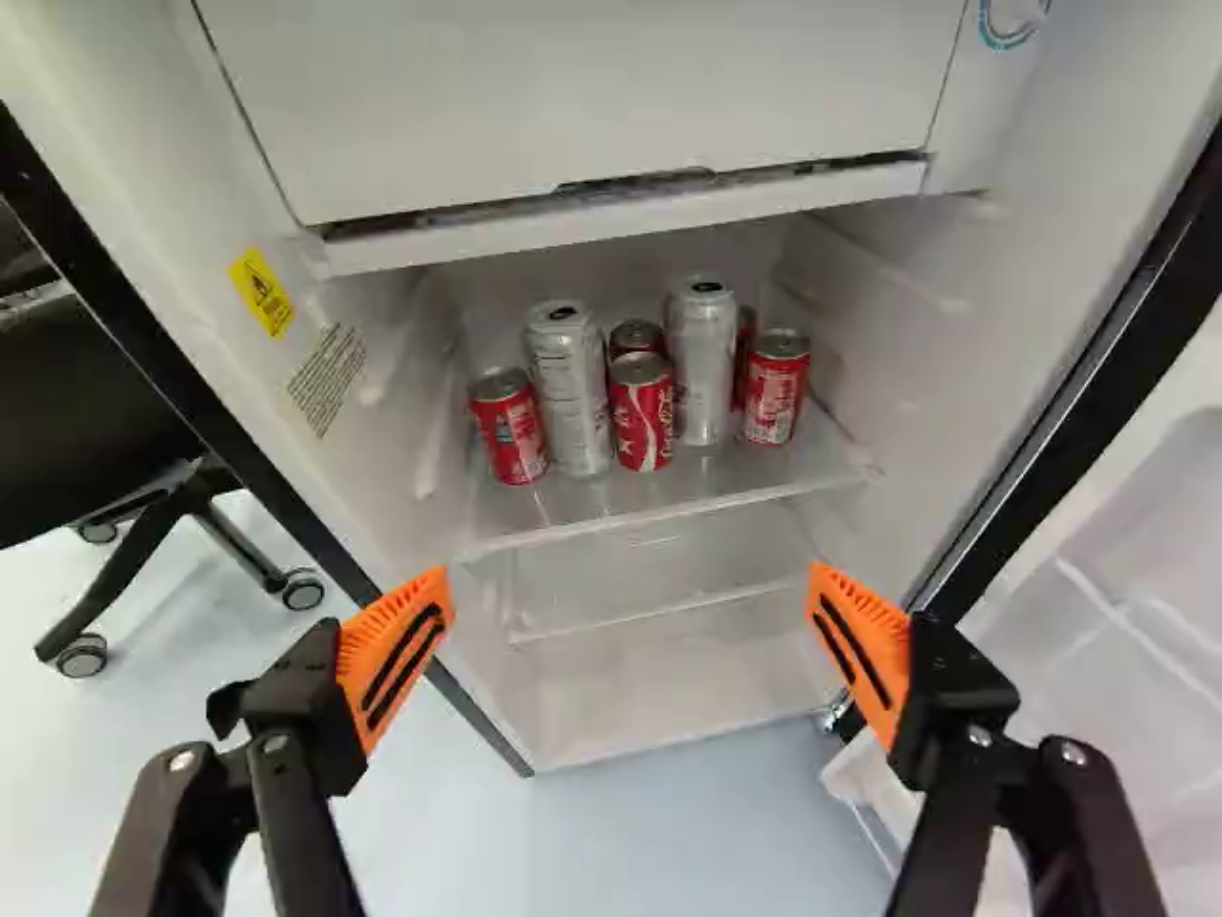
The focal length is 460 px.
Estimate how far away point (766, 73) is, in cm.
21.3
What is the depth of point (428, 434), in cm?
38.1
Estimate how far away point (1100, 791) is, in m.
0.090
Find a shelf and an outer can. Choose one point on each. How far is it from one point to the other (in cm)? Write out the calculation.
Shelf: at (667, 493), depth ≈ 42.9 cm
Outer can: at (508, 426), depth ≈ 40.1 cm
Gap across the image ≈ 15.4 cm
Depth gap = 42.9 − 40.1 = 2.8 cm
Straight-line distance = √(gap across the image² + depth gap²) = √(15.4² + 2.8²) = 15.7 cm
